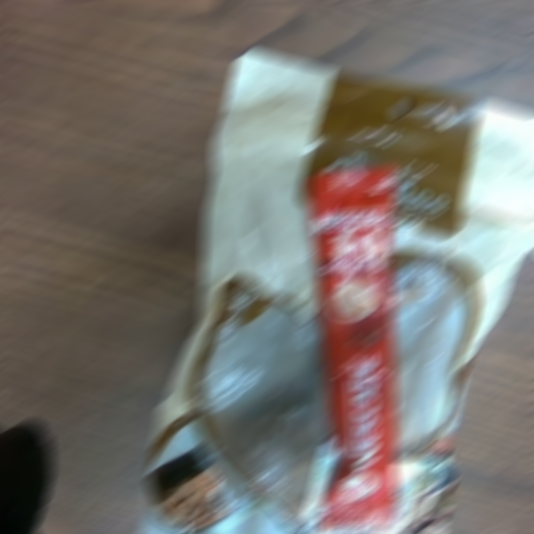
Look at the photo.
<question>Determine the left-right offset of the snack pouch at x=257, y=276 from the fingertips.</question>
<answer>0.8 inches left</answer>
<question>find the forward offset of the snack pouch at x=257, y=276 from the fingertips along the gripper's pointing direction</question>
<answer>around 5.1 inches</answer>
